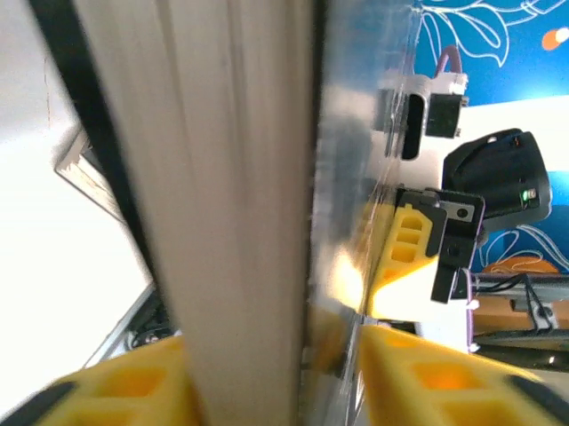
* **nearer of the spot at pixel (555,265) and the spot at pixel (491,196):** the spot at pixel (491,196)
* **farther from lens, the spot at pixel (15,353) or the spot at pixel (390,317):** the spot at pixel (15,353)
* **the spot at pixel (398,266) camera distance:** 158 mm
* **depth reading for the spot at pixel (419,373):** 71 mm
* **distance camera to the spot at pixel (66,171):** 325 mm
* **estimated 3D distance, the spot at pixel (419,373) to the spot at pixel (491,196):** 222 mm
